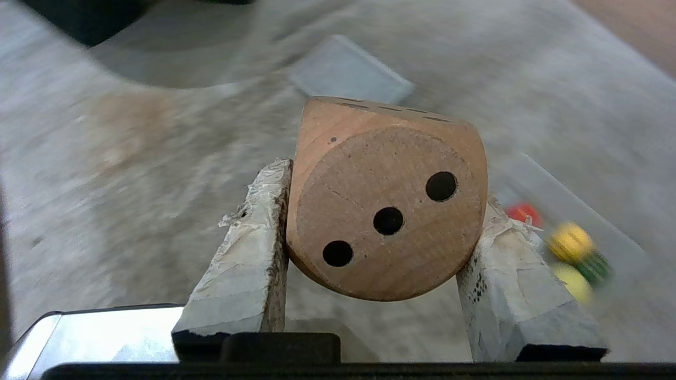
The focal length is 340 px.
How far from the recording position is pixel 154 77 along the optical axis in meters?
0.943

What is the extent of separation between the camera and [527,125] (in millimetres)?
738

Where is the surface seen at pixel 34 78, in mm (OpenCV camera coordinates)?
(-911, -343, 1009)

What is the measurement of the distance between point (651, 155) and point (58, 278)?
4.188 feet

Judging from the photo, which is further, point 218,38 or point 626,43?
point 218,38

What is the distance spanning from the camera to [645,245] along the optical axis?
619 millimetres

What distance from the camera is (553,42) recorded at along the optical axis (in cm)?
81.5

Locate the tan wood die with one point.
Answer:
(385, 200)

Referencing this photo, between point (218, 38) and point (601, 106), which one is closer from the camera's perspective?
point (601, 106)

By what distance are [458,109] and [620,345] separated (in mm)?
532

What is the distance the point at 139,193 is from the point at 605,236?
990 mm

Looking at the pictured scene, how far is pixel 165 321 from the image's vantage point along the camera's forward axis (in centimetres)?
42.3

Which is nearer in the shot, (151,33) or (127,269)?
(127,269)

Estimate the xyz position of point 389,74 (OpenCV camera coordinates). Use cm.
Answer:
(12.4, -29.2, 83.8)

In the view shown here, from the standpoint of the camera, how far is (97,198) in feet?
2.663

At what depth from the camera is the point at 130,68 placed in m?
0.970

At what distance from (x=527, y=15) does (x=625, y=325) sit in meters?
0.737

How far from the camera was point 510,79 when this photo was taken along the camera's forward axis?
788 millimetres
